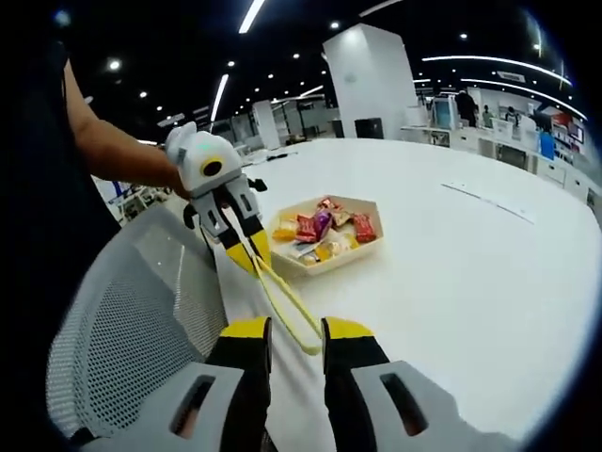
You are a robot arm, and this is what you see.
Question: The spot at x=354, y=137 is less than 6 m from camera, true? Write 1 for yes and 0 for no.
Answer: 1

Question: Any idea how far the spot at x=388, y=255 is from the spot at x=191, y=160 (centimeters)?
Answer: About 28.4 cm.

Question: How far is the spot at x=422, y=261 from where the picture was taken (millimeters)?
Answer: About 239 mm.

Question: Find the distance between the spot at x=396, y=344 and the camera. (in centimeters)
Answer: About 15.6 cm.

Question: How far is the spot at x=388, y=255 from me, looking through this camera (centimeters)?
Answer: About 27.1 cm.

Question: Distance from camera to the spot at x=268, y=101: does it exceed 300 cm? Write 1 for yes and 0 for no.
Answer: 1

